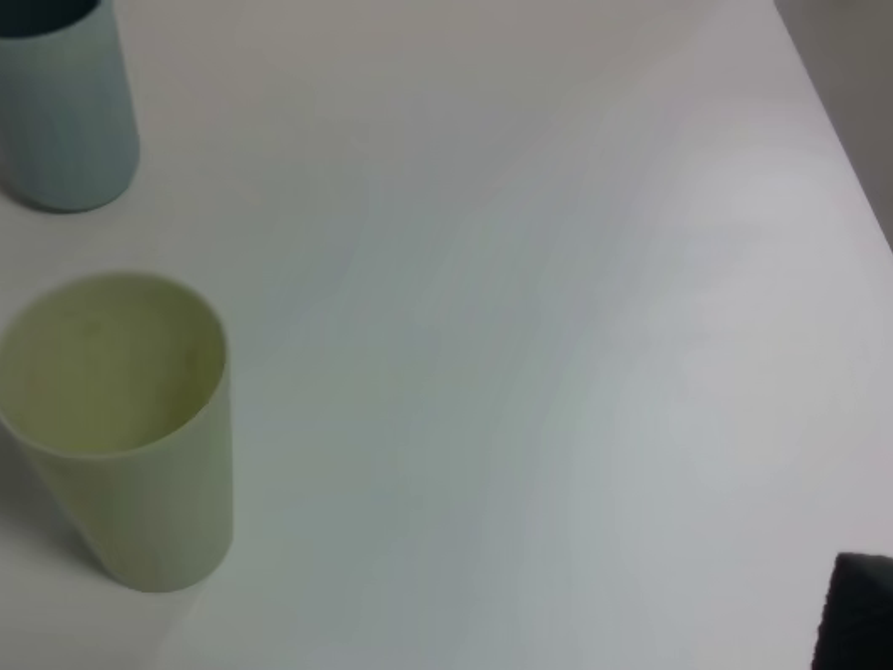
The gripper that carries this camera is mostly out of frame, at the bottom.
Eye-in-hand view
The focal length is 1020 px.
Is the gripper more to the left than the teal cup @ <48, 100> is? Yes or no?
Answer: No
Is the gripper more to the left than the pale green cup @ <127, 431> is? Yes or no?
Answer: No
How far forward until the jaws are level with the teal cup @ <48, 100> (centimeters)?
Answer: 36.9 centimeters
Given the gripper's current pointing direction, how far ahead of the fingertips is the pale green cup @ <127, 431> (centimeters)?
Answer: 25.8 centimeters
